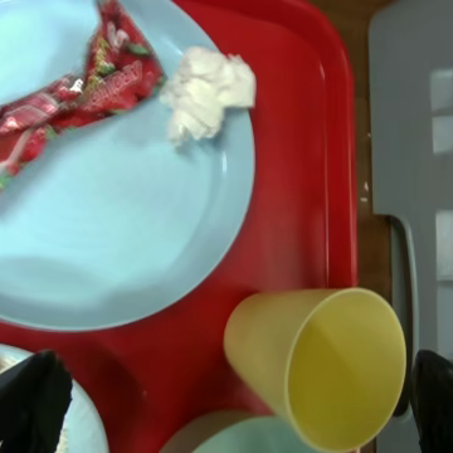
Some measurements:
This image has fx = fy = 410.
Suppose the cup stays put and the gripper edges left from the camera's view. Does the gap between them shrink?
No.
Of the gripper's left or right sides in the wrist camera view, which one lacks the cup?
Left.
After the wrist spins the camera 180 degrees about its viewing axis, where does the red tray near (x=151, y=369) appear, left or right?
Right.
